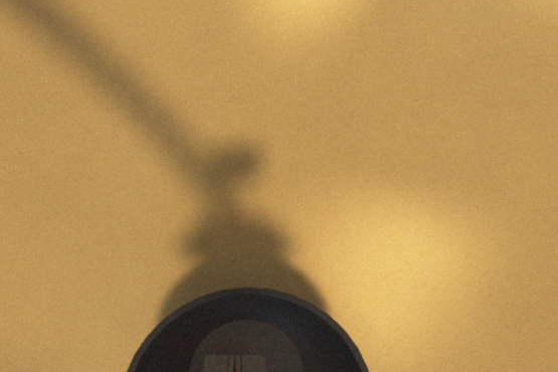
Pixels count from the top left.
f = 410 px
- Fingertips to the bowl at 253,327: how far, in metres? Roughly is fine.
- 0.06 metres.
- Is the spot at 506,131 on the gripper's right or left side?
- Right.
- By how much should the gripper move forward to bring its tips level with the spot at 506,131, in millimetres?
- 64 millimetres.
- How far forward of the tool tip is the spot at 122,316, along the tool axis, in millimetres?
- 64 millimetres.
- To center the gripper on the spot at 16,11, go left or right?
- Left.
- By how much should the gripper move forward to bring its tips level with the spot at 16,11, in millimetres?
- 64 millimetres.
